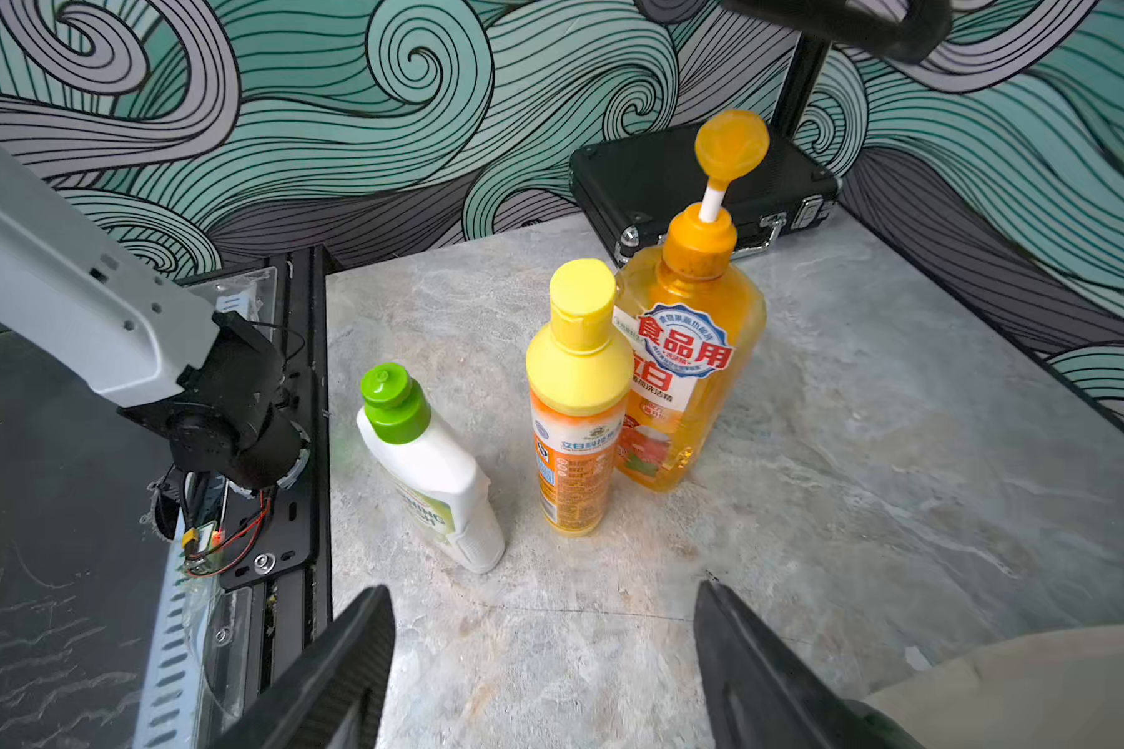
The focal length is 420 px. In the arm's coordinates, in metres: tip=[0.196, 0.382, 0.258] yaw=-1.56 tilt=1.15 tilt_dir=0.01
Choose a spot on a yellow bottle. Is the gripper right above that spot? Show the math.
Yellow bottle: at (581, 354)
Spot straight below the gripper: (542, 698)
Offset right in the image: about 0.018 m
Offset up in the image: about 0.102 m
Image right, in the arm's axes = (cos(yaw), sin(yaw)) = (cos(-1.56), sin(-1.56)) = (0.011, -1.000)
Image up, in the arm's axes = (-sin(yaw), cos(yaw)) = (1.000, 0.011)
Move = offset right * image right + offset up * image up = 0.018 * (0.011, -1.000) + 0.102 * (1.000, 0.011) = (0.102, -0.017) m
Target = tip + move = (0.196, 0.382) + (0.102, -0.017) = (0.298, 0.365) m
Distance to move = sqrt(0.102^2 + (-0.017)^2) = 0.103 m
Lined up (within 0.02 m)? 0.103 >= 0.02, so no
